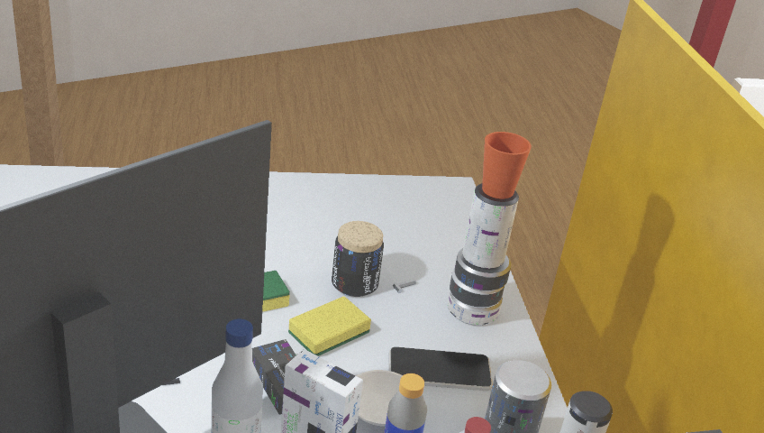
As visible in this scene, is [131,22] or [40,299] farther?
[131,22]

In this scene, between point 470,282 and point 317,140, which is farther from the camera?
point 317,140

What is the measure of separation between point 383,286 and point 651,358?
1.588 feet

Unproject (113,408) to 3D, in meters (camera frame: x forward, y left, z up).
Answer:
(1.030, 0.306, -0.218)

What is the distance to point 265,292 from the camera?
4.585ft

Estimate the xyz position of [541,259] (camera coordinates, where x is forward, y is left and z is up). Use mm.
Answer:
(3062, -540, -145)

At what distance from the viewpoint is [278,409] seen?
1224mm

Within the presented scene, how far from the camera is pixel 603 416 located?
1.103m

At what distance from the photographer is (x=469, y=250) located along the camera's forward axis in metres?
1.376

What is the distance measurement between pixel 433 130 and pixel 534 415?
8.745 feet

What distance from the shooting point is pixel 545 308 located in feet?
9.312

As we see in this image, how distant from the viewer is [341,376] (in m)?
1.049

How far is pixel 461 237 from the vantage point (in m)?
1.638

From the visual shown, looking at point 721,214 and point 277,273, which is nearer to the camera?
point 721,214

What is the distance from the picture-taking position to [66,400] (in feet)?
3.243

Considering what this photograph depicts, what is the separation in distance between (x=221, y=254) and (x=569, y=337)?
3.451 ft

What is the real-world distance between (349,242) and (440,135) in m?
2.372
